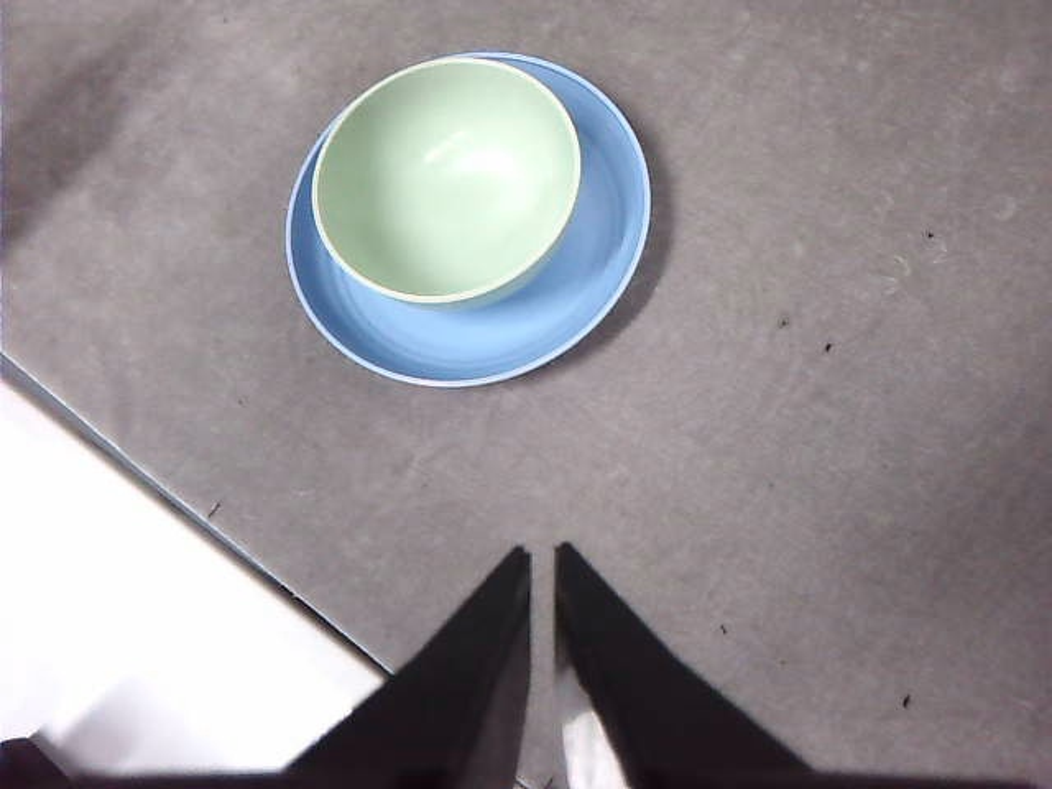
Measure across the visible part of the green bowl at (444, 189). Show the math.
Actual size ≈ 13.7 cm
Edges: (314, 180), (577, 180)
Size in pixels = 577 − 314 = 263 px
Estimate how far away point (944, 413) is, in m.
0.371
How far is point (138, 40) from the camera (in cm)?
52.6
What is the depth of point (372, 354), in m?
0.409
